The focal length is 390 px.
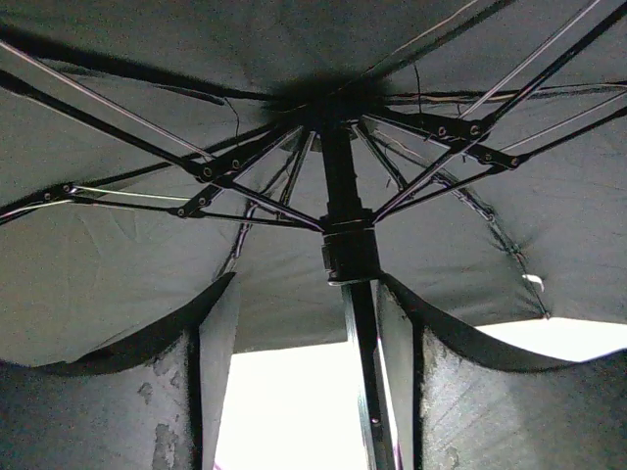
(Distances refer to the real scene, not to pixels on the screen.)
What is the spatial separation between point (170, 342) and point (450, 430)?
60 mm

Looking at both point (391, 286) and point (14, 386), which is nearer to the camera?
point (14, 386)

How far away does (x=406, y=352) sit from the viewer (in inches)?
4.06

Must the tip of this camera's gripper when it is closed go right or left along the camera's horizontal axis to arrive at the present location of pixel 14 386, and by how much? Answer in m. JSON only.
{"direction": "left", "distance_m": 0.030}

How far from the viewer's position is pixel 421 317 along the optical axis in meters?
0.098

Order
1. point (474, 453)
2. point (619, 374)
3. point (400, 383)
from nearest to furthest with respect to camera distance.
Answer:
point (619, 374) → point (474, 453) → point (400, 383)

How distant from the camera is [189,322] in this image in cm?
9.6

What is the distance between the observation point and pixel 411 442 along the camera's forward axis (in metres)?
0.099

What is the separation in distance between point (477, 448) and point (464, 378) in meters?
0.013

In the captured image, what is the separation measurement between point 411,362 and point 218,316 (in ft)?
0.190

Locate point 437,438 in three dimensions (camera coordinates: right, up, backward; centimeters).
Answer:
(2.6, -4.2, -8.0)

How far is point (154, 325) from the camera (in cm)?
9.4

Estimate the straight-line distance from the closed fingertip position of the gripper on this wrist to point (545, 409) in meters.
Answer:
0.106

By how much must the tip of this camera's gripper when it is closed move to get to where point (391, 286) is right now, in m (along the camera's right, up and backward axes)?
(0.029, 0.001, 0.020)

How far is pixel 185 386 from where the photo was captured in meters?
0.086

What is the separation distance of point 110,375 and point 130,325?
53.5cm

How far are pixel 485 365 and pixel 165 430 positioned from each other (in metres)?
0.061

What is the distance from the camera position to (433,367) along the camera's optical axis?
0.081m

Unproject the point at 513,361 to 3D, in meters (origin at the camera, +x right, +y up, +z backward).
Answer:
(0.035, -0.022, -0.066)

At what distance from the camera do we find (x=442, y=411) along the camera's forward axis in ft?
0.251

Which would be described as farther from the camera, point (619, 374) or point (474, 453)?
point (474, 453)

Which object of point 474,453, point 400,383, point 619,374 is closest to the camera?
point 619,374

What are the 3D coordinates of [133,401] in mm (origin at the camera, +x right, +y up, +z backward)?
(-29, -27, -61)

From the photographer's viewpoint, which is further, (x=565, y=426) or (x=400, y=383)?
(x=400, y=383)

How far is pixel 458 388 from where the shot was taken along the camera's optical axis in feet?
0.223

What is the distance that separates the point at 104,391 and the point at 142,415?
0.57 inches
